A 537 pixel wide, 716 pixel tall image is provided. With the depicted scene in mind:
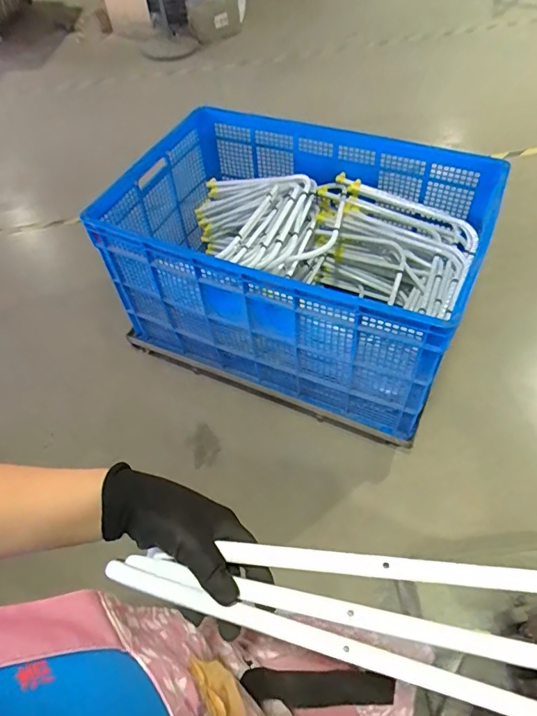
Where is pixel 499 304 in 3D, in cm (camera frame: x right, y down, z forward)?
(92.0, -21.2, 187.4)

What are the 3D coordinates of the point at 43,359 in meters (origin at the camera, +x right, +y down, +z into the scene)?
(-1.105, 0.005, 2.306)

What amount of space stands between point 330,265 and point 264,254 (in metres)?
0.463

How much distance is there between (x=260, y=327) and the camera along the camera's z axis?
135.3 cm

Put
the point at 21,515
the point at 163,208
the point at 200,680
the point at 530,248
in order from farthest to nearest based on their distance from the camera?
1. the point at 530,248
2. the point at 163,208
3. the point at 21,515
4. the point at 200,680

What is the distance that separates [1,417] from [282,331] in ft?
5.601

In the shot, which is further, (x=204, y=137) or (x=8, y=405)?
(x=8, y=405)

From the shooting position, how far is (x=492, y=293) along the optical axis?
191.2 cm

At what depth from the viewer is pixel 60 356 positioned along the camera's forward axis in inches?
90.79

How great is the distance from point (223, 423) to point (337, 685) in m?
1.141

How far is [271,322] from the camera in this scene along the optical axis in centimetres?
129.9

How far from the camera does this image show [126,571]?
417 mm

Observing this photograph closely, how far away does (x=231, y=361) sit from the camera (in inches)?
62.83

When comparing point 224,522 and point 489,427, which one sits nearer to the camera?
point 224,522

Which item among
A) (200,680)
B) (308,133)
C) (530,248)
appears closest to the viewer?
(200,680)

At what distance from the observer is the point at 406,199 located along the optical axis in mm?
1546

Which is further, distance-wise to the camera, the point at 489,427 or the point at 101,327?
the point at 101,327

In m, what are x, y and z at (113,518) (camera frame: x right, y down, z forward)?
(-0.127, 0.131, 0.382)

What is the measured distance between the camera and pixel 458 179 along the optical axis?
144.0 centimetres

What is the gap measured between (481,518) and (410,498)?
0.654 ft

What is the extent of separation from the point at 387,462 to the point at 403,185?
0.902 meters

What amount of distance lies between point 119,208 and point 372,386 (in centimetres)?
91.7

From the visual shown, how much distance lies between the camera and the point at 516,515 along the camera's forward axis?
1.311m
